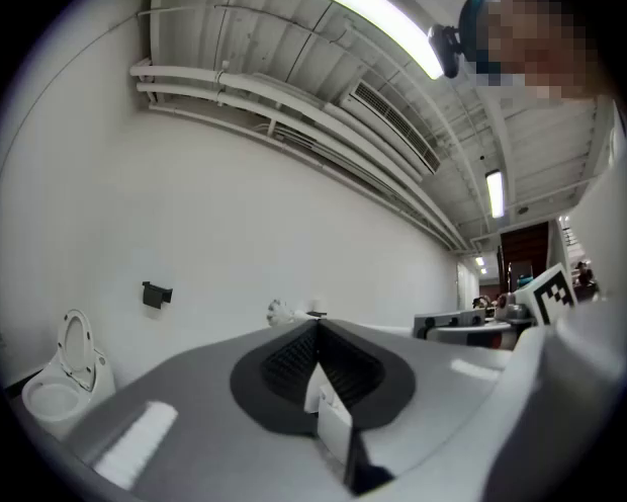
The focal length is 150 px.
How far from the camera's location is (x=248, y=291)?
1006 millimetres

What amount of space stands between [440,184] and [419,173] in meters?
0.625

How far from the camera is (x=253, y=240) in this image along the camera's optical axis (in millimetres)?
1079

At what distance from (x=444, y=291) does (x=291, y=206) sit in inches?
140.31

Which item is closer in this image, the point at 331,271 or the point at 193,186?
the point at 193,186

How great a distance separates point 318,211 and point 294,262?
1.775 ft

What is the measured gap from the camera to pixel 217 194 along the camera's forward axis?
992 millimetres

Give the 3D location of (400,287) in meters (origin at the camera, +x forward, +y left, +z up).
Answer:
(1.830, -1.154, -0.492)

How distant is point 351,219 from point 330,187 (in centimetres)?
40.4

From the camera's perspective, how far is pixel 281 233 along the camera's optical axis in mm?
1192

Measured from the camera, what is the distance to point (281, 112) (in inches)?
37.56

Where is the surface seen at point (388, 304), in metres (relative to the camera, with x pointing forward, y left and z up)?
(1.666, -0.899, -0.638)

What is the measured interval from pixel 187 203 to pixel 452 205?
345.8cm

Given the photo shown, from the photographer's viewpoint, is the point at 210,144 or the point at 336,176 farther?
the point at 336,176

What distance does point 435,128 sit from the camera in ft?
3.368

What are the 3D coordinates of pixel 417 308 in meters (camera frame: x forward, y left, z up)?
(1.973, -1.561, -0.870)

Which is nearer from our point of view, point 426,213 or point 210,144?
point 210,144

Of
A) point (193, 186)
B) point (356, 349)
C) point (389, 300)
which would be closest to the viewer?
point (356, 349)

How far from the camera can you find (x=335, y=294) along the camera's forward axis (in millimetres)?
1339

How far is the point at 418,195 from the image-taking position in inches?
68.04

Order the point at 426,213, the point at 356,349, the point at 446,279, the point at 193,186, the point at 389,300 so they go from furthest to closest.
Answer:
1. the point at 446,279
2. the point at 426,213
3. the point at 389,300
4. the point at 193,186
5. the point at 356,349

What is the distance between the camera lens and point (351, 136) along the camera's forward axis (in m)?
1.090

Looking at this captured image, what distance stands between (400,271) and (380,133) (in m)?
1.661
